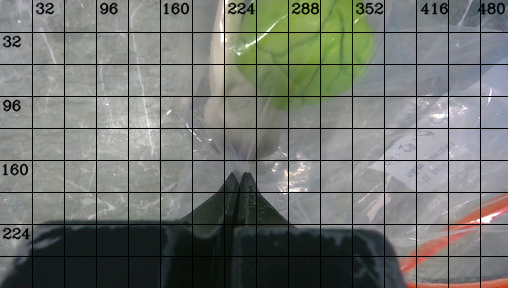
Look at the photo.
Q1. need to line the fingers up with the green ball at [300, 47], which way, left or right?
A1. right

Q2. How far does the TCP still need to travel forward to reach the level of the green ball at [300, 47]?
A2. 60 mm

